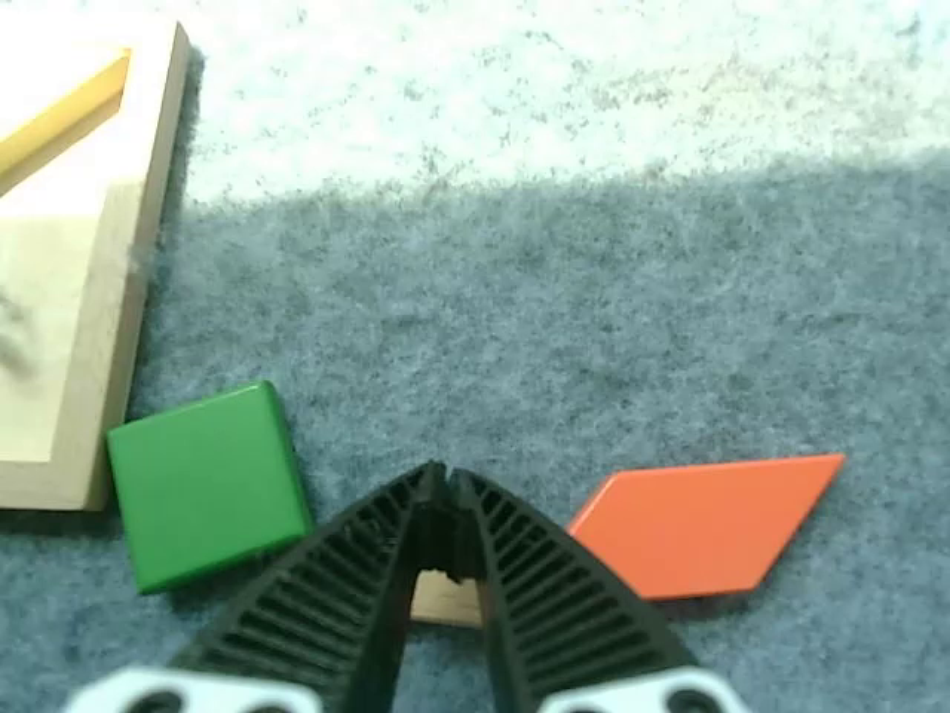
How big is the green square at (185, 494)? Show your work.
True span ~ 3.6 cm
Edge pixels: (120, 515), (295, 459)
Span in pixels = sqrt((295 - 120)**2 + (515 - 459)**2) = 184 px
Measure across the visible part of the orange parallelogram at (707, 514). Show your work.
True span ~ 2.5 cm
Edge pixels: (704, 463), (714, 594)
Span in pixels = sqrt((714 - 704)**2 + (594 - 463)**2) = 131 px
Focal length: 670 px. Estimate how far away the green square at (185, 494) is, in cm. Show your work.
Depth = focal length * true span / span in pixels = 670 * 3.6 / 184 = 13.1 cm
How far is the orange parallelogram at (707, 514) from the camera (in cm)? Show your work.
Depth = focal length * true span / span in pixels = 670 * 2.5 / 131 = 12.8 cm
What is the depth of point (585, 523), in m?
0.13
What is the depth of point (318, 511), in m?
0.14
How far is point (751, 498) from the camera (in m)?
0.14
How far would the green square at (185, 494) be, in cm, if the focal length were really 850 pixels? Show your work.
Depth = focal length * true span / span in pixels = 850 * 3.6 / 184 = 16.6 cm
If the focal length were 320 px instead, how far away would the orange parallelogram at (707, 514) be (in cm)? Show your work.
Depth = focal length * true span / span in pixels = 320 * 2.5 / 131 = 6.1 cm
